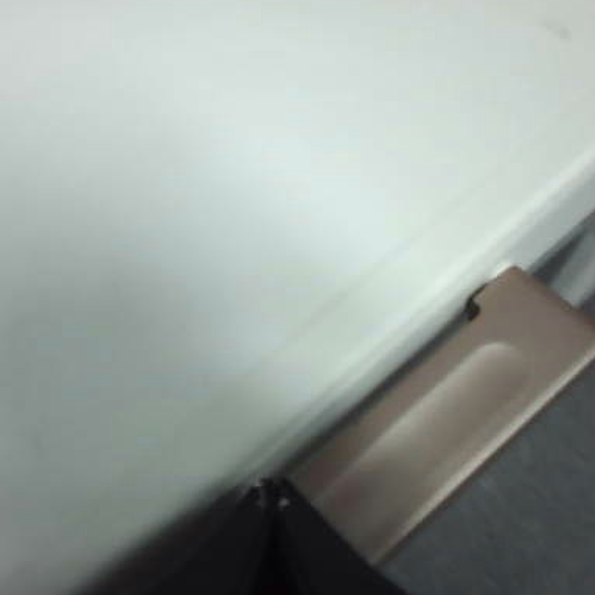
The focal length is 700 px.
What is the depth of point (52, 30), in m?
0.168
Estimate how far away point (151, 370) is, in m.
0.133
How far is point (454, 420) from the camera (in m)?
0.131
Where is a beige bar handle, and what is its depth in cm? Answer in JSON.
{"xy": [446, 417], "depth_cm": 13.1}
